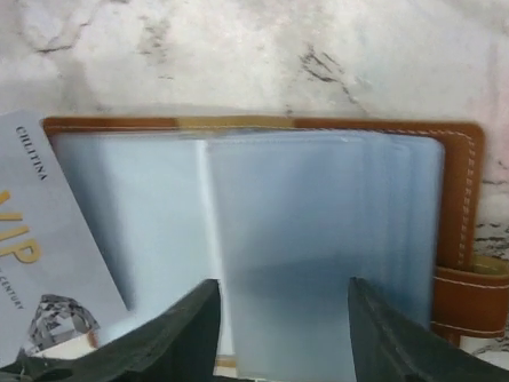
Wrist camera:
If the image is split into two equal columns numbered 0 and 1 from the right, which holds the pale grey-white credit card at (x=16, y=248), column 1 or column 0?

column 1

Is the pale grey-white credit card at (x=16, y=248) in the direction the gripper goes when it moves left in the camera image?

yes

